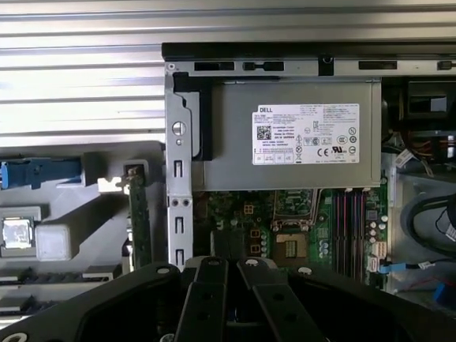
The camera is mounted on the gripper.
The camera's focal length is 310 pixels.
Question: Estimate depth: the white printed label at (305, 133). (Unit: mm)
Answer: 224 mm

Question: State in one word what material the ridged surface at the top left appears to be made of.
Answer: metal

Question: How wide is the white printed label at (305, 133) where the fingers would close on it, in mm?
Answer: 42 mm

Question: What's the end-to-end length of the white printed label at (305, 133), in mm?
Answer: 77 mm

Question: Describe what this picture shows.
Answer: A black gripper reaches over an opened computer with a labelled Dell power supply and a green circuit board, beside grey fixtures on a ridged metal surface.

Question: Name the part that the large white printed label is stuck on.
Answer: the grey metal power supply

